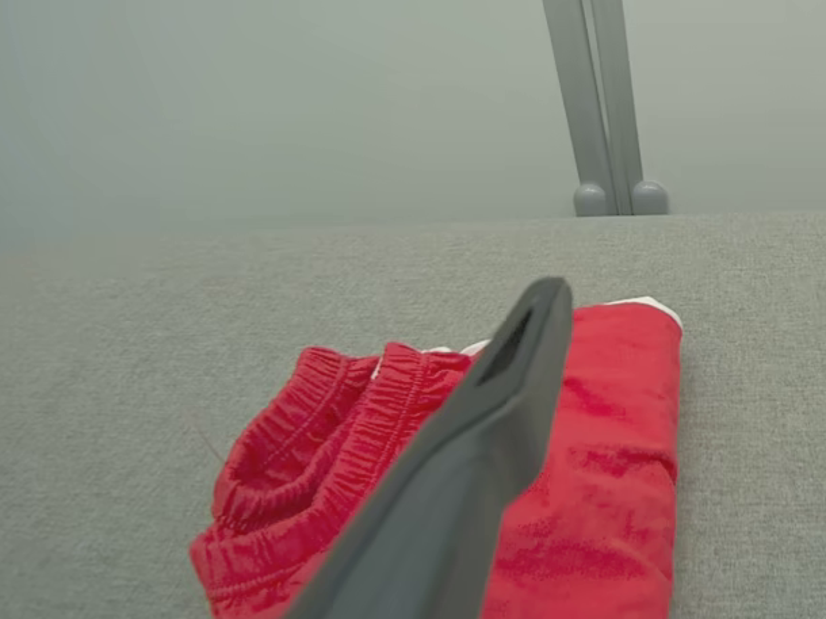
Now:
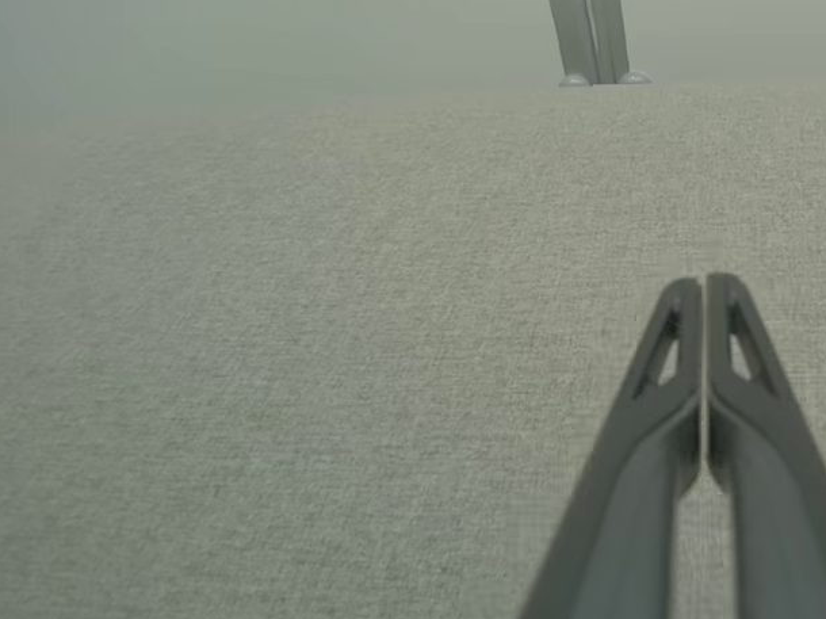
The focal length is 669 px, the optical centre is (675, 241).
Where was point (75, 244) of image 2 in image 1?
[93, 405]
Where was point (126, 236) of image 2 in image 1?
[144, 398]
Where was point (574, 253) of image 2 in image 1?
hidden
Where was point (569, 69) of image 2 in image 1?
[584, 179]
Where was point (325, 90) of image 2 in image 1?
[343, 196]
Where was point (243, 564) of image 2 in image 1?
out of view
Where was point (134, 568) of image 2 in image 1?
out of view
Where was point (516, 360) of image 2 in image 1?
hidden
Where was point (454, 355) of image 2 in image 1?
hidden
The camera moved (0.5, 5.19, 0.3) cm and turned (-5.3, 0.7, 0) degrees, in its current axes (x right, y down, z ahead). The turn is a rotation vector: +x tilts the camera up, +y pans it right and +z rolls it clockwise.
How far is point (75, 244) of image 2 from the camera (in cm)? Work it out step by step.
In image 1: (93, 405)
Lens distortion: too large to triangulate
Estimated depth ≈ 33.2 cm
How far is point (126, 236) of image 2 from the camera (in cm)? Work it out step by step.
In image 1: (144, 398)
Lens distortion: too large to triangulate
Estimated depth ≈ 33.3 cm
